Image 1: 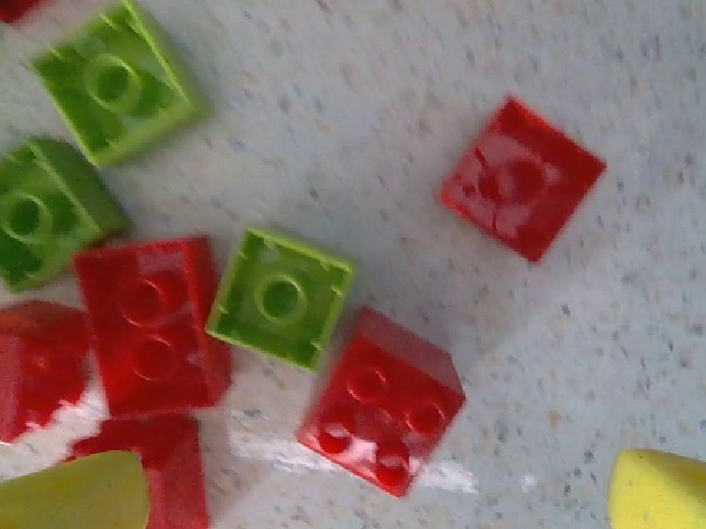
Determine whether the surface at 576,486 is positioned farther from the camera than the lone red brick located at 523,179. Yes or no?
yes
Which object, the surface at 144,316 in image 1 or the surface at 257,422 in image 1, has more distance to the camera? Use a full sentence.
Seen from the camera, of the surface at 144,316 in image 1 and the surface at 257,422 in image 1 the further one is the surface at 257,422 in image 1.
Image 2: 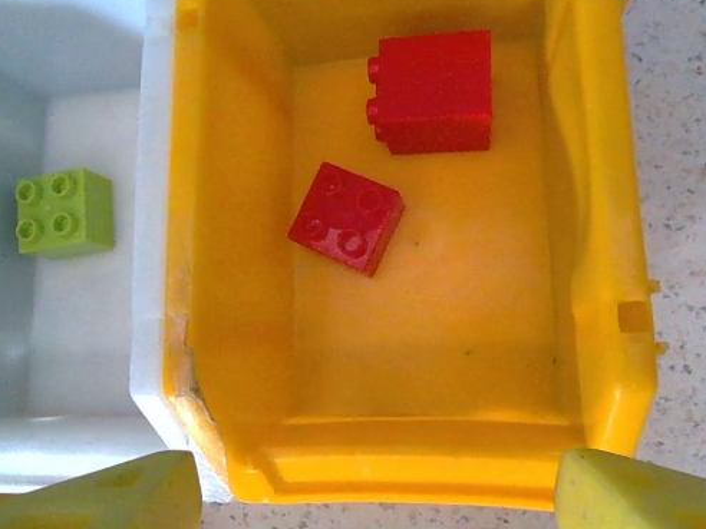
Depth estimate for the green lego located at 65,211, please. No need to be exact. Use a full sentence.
The green lego located at 65,211 lies at roughly 9 inches from the camera.
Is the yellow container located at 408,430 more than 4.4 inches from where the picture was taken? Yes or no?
yes
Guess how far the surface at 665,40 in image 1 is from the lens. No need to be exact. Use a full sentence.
The range from the camera to the surface at 665,40 in image 1 is 6 inches.
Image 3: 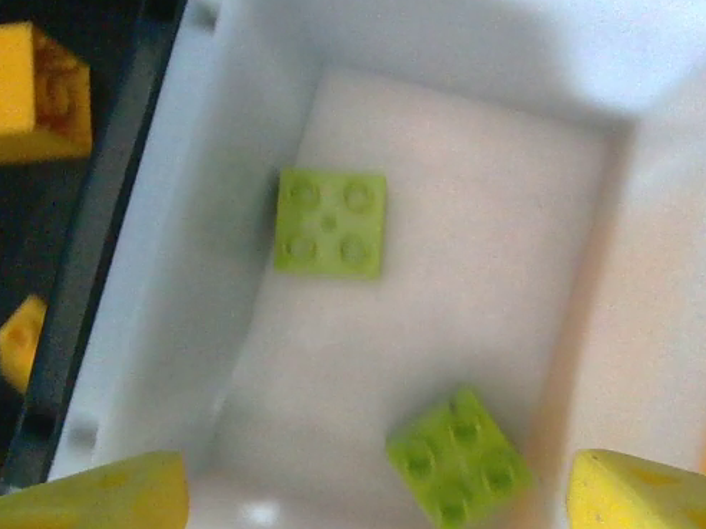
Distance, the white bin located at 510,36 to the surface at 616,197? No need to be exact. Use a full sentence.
From the white bin located at 510,36 to the surface at 616,197 it is 2 inches.
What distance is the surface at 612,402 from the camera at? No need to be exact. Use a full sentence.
The camera is separated from the surface at 612,402 by 5 inches.
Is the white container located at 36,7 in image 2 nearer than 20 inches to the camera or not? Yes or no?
yes
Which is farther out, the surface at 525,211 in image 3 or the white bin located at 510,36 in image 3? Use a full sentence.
Checking the surface at 525,211 in image 3 against the white bin located at 510,36 in image 3, the farther from the camera turns out to be the surface at 525,211 in image 3.
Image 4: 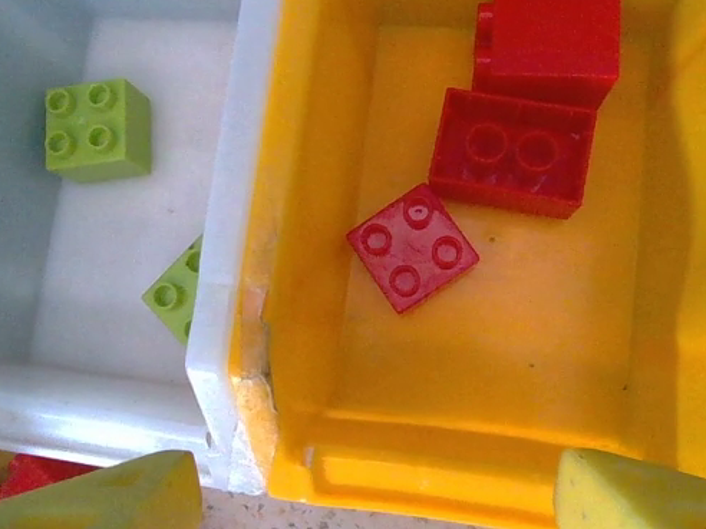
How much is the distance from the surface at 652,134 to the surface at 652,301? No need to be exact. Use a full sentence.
The actual distance between the surface at 652,134 and the surface at 652,301 is close to 2 inches.
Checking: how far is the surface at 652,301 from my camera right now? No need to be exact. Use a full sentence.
In this image, the depth of the surface at 652,301 is roughly 7 inches.
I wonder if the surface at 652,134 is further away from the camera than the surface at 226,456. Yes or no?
yes
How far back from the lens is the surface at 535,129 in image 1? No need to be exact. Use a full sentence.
The estimated depth of the surface at 535,129 in image 1 from the camera is 6 inches.
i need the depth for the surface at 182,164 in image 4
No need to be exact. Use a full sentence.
The camera is separated from the surface at 182,164 in image 4 by 9 inches.
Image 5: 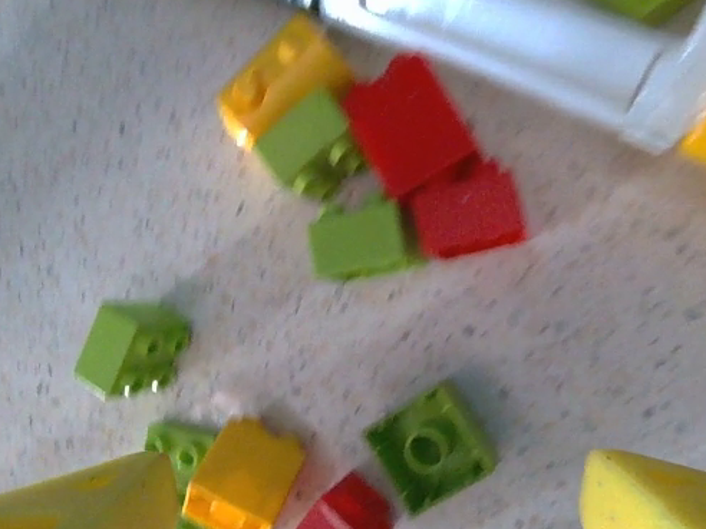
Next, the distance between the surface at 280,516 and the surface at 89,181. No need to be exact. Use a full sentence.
Measured in 3D, the distance from the surface at 280,516 to the surface at 89,181 is 7 inches.
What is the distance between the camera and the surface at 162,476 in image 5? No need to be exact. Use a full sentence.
The surface at 162,476 in image 5 is at a depth of 3 inches.
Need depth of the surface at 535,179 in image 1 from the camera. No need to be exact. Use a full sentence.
The distance from the camera to the surface at 535,179 in image 1 is 6 inches.
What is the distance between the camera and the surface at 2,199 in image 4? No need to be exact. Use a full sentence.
The distance between the lens and the surface at 2,199 in image 4 is 8 inches.
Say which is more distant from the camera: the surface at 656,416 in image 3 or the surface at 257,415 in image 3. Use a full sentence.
Of the surface at 656,416 in image 3 and the surface at 257,415 in image 3, the one with the larger depth is the surface at 257,415 in image 3.
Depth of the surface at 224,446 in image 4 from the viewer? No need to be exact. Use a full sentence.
The depth at the surface at 224,446 in image 4 is 6 inches.
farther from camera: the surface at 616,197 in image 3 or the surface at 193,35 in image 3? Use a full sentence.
Of the surface at 616,197 in image 3 and the surface at 193,35 in image 3, the one sitting further away is the surface at 616,197 in image 3.
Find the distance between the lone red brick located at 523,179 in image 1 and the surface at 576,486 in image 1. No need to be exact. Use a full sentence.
The estimated distance from the surface at 576,486 in image 1 to the lone red brick located at 523,179 in image 1 is 4 inches.
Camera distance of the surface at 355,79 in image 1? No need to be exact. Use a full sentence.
The surface at 355,79 in image 1 sits 6 inches from the camera.
